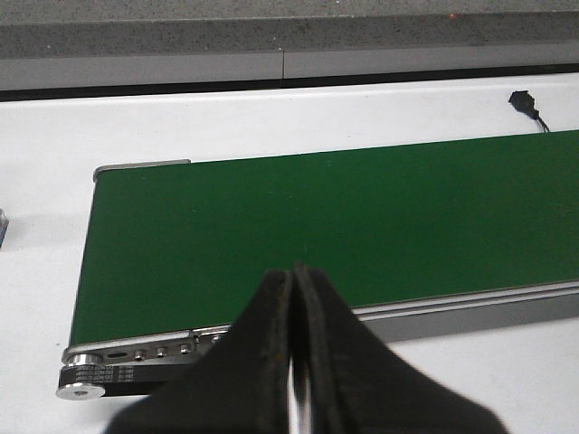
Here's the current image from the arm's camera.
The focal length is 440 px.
Operator: Is the surface at (x=105, y=69) further back in the scene than the surface at (x=408, y=268)?
Robot: yes
Operator: Is the surface at (x=492, y=277) further back in the scene than the surface at (x=259, y=63)?
Robot: no
Operator: Is the surface at (x=3, y=224) further back in the scene than the surface at (x=262, y=130)?
Robot: no
Operator: is the camera less than 20cm away from the surface at (x=425, y=40)
Robot: no
Operator: I'm wondering how far the surface at (x=408, y=268) is from the surface at (x=3, y=224). No need to be exact.
Robot: 36cm
